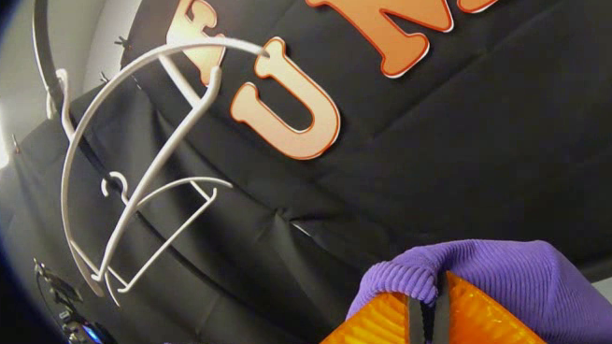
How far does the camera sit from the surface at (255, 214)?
roughly 104.0cm
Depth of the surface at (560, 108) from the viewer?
roughly 42.0cm
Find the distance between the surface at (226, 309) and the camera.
roughly 86.8cm
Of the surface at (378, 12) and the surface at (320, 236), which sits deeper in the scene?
the surface at (320, 236)
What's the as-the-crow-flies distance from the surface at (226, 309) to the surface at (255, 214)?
roughly 38.8cm
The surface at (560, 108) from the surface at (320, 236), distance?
roughly 84.1cm
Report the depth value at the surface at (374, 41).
roughly 55.6cm
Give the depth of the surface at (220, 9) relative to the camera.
roughly 73.0cm
